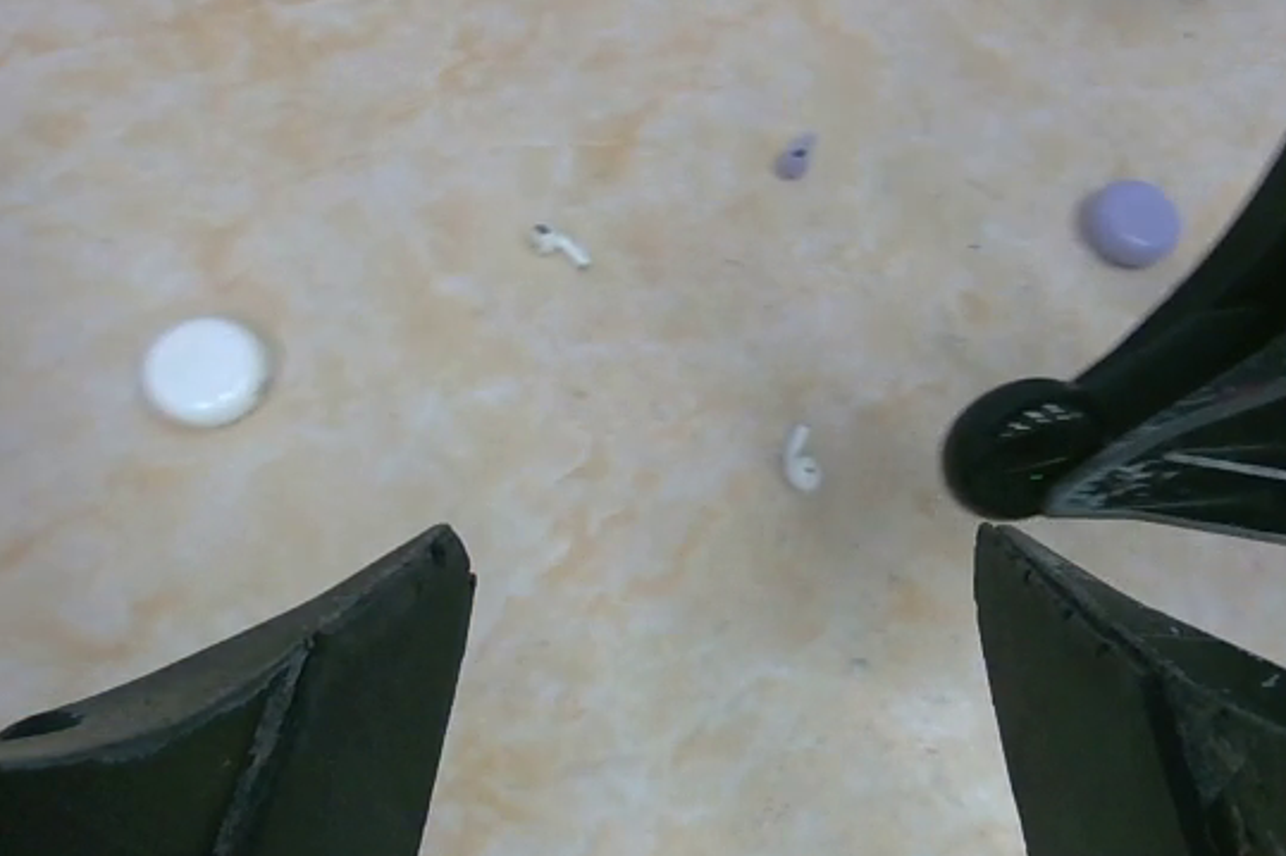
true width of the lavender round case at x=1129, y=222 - 5.2 cm
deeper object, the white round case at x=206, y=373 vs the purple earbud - the purple earbud
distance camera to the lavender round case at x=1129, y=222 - 49.4 cm
